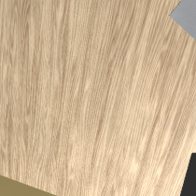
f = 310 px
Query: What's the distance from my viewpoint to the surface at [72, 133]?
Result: Approximately 24.3 inches.
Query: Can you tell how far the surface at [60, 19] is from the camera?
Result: Approximately 20.5 inches.
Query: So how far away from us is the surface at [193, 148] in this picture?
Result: Approximately 20.3 inches.
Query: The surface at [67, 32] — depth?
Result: Approximately 20.7 inches.
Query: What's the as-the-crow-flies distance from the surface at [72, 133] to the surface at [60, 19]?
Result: Approximately 8.1 inches.
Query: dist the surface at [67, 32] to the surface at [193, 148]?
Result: Approximately 10.6 inches.
